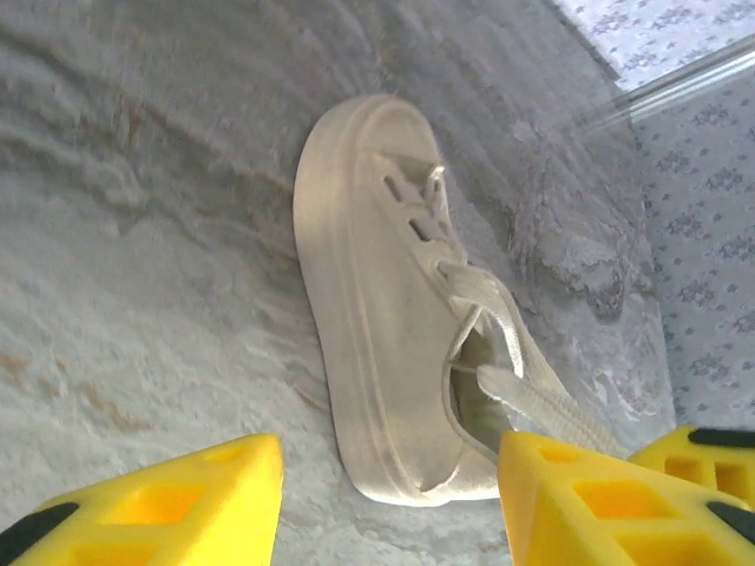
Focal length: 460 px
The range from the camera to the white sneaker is 22.8 cm.
